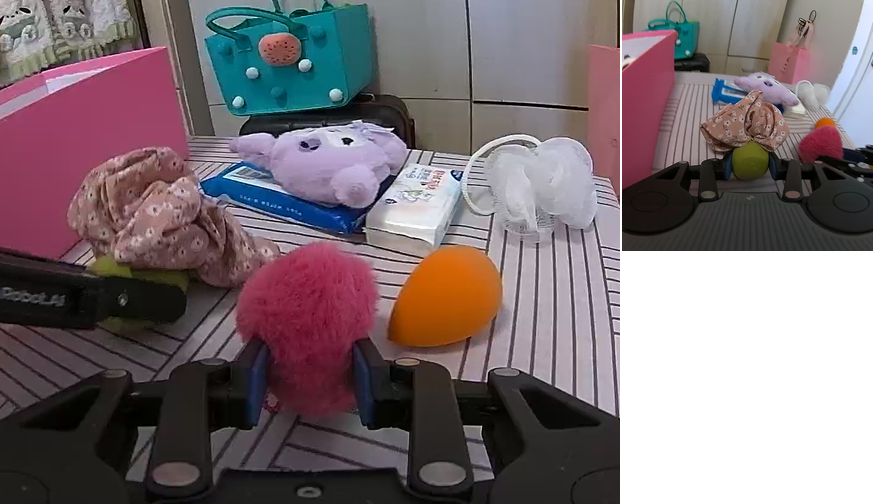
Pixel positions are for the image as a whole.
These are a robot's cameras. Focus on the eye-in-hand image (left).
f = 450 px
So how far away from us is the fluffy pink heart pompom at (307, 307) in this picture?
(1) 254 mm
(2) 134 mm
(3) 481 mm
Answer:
2
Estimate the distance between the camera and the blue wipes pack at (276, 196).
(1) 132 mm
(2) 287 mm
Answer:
2
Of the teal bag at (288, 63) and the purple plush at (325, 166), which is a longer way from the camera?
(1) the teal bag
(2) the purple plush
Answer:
1
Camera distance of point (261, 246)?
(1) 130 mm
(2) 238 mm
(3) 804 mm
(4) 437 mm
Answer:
2
